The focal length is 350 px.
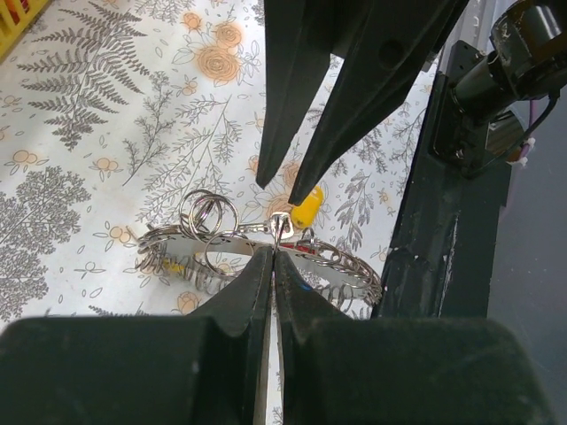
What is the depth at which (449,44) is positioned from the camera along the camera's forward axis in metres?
0.468

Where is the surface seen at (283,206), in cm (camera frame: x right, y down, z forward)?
(0.7, -0.8, 32.5)

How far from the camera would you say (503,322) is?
14.15 inches

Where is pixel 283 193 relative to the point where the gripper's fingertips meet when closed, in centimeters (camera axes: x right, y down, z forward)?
(0.8, -3.9, 18.0)

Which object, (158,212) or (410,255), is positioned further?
(410,255)

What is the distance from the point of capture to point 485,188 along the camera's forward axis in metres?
0.409

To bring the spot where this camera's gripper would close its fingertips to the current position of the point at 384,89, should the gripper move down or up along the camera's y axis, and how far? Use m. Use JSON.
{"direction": "up", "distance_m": 0.074}

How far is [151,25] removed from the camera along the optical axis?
34.3 cm

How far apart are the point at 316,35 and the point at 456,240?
1.032 ft

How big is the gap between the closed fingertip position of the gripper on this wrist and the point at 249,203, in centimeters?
17.1

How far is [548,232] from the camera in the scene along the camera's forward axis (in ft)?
1.373

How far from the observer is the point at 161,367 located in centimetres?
3.1

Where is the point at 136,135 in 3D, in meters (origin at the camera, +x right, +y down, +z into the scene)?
(-0.123, -0.071, 0.305)

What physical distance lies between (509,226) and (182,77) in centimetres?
39.8

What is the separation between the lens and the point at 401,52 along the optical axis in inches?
4.43

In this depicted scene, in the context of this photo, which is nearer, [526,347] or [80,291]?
[80,291]

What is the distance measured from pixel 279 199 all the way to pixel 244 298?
23.9 centimetres

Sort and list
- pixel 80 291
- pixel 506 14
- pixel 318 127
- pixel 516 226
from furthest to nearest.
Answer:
pixel 516 226 > pixel 506 14 > pixel 80 291 > pixel 318 127

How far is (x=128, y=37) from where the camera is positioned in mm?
331

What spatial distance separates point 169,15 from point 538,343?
51.7 cm

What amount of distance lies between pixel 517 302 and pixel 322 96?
30.9cm

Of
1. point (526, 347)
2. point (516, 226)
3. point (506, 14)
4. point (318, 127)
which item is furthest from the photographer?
point (516, 226)

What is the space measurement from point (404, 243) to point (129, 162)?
27.2 centimetres

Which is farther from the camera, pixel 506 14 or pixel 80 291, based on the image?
pixel 506 14

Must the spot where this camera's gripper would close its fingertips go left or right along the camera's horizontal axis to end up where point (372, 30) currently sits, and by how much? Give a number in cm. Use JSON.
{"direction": "right", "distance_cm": 3.2}

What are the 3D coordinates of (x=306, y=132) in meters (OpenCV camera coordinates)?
(0.031, -0.086, 0.359)

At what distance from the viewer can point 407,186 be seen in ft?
1.253
